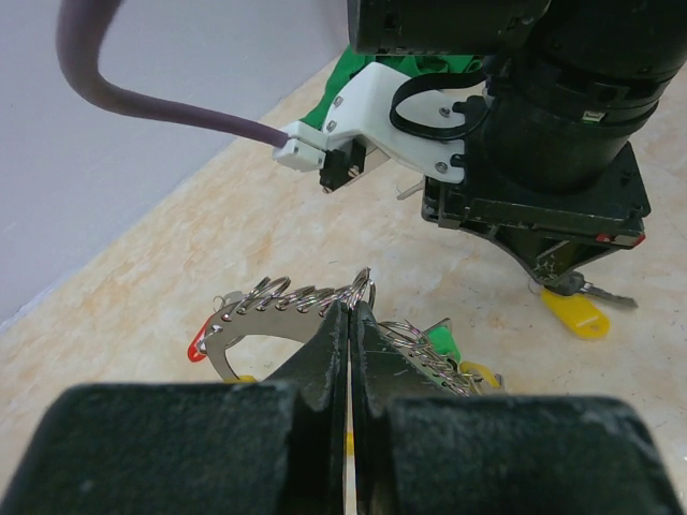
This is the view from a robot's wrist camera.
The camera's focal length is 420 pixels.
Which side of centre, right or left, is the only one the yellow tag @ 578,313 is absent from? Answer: left
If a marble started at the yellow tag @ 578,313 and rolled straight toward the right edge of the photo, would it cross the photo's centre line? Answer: no
